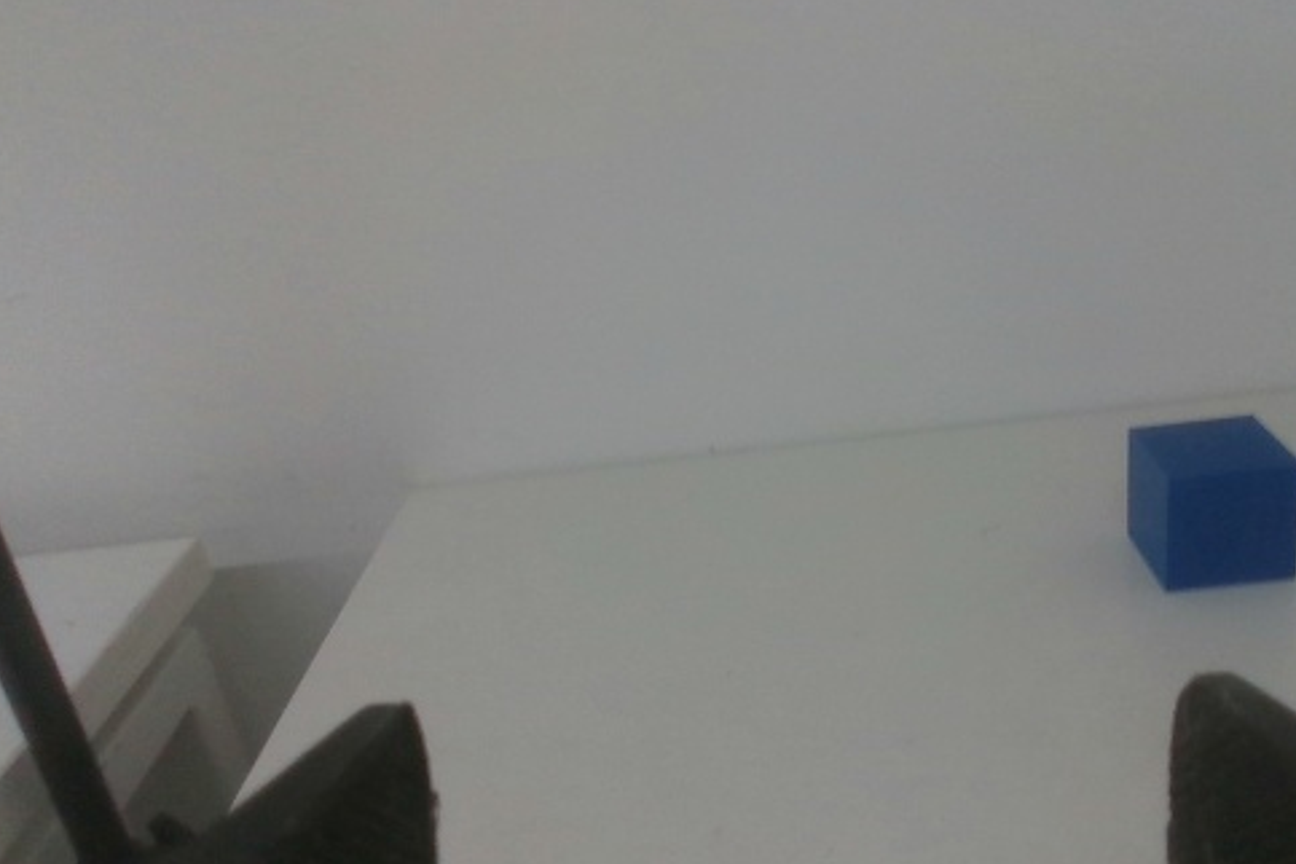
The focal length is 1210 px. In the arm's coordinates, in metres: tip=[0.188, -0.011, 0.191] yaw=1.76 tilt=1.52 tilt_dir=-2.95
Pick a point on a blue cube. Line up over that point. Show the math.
Blue cube: pixel (1216, 476)
Spot straight below the gripper: below the picture
Offset right in the picture ≈ 0.153 m
Offset up in the picture ≈ 0.320 m
Picture right, in the arm's axes = (cos(yaw), sin(yaw)) = (cos(1.76), sin(1.76)) = (-0.188, 0.982)
Picture up, in the arm's axes = (-sin(yaw), cos(yaw)) = (-0.982, -0.188)
Move = offset right × picture right + offset up × picture up = 0.153 × (-0.188, 0.982) + 0.320 × (-0.982, -0.188) = (-0.343, 0.090) m
Target = tip + move = (0.188, -0.011) + (-0.343, 0.090) = (-0.155, 0.079) m
Length of the move = √((-0.343)² + 0.090²) = 0.355 m
Lined up before the move (within 0.02 m)? 0.355 ≥ 0.02, so no
